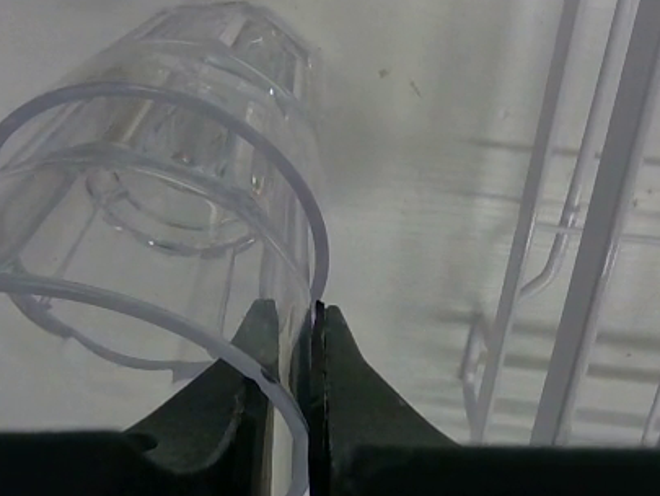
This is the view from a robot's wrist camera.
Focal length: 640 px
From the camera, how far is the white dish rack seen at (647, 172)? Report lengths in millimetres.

223 mm

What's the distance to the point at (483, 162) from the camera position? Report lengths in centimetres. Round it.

23 cm

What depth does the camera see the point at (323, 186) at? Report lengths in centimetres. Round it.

23 cm

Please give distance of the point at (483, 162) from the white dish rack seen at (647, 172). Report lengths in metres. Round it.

0.06 m

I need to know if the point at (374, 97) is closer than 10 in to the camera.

yes

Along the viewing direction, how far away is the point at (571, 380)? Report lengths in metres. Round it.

0.25 m

